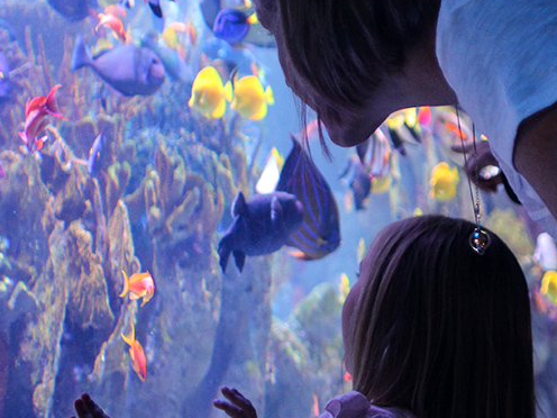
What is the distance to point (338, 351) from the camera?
899 centimetres

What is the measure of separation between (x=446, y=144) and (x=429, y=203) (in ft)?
6.17

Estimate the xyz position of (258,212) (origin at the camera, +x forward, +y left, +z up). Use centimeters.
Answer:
(422, 11, -2)

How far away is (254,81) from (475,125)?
19.1ft

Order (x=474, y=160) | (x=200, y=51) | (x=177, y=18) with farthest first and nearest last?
(x=177, y=18) → (x=200, y=51) → (x=474, y=160)

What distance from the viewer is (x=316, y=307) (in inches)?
368

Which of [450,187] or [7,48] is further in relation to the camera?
[7,48]

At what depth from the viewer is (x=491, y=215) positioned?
6.92m

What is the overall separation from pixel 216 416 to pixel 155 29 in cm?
570

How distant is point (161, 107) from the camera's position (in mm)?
8081

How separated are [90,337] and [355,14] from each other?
225 inches

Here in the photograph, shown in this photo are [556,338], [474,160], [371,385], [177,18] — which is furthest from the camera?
[177,18]

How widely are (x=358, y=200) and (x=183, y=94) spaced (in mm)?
3290

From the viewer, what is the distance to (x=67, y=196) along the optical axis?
21.9 ft

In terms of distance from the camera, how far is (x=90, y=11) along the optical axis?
795 cm

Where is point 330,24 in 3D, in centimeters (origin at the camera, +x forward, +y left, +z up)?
(104, -8, 27)

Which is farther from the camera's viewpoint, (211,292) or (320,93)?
(211,292)

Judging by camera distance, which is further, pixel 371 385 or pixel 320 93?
pixel 371 385

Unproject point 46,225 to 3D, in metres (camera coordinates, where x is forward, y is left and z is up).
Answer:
(6.58, 2.04, -0.15)

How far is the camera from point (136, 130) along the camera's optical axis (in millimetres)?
7712

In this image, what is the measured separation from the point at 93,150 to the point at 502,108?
6.25 m

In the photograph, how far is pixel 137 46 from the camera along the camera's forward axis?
19.8 ft

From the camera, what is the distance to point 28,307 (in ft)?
19.8
